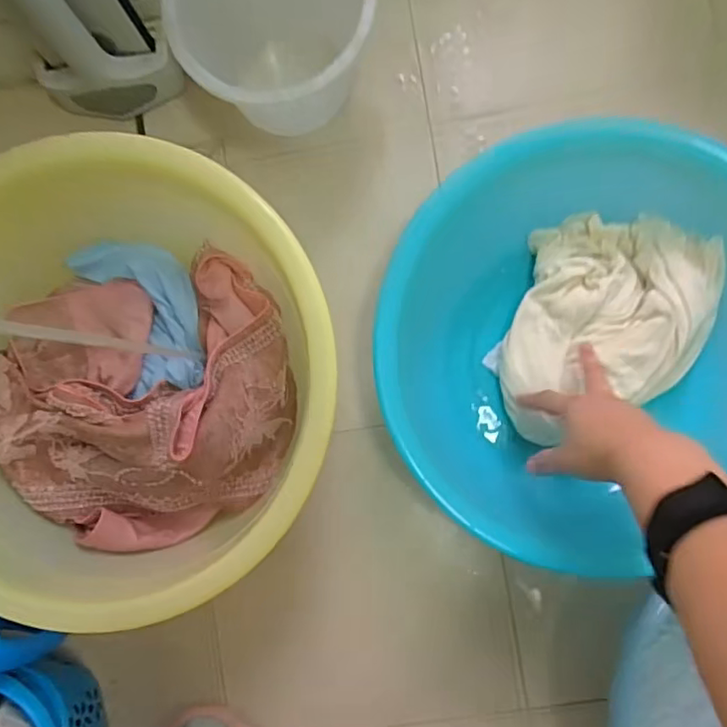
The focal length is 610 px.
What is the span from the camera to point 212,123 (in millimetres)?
674

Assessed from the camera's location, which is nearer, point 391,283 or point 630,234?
point 391,283

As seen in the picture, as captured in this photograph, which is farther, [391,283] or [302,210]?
[302,210]

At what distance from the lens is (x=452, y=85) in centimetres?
68.4

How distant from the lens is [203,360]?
57.2 centimetres

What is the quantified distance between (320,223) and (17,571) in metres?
0.451

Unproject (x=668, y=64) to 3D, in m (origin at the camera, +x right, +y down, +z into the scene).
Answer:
(0.318, -0.310, 0.673)

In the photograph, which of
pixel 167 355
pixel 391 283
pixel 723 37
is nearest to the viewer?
pixel 391 283

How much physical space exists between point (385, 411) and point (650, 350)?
0.859 ft

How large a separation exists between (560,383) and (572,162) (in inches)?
7.82

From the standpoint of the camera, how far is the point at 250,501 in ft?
1.899

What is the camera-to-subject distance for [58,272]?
2.007 feet

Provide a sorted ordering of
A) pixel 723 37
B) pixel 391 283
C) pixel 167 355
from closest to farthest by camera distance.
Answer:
pixel 391 283, pixel 167 355, pixel 723 37

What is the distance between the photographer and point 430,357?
1.882ft

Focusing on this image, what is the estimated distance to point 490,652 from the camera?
598 mm

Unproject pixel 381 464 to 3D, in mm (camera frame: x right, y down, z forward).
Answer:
(18, 105, 627)

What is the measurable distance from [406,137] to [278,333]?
0.271 metres

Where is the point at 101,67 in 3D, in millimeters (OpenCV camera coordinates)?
(-247, -278, 605)

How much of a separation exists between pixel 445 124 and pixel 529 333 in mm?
248

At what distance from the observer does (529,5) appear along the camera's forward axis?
691 mm

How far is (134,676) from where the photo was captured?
1.941 feet

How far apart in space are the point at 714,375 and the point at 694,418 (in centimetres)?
4.4

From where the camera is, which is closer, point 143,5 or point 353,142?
point 143,5
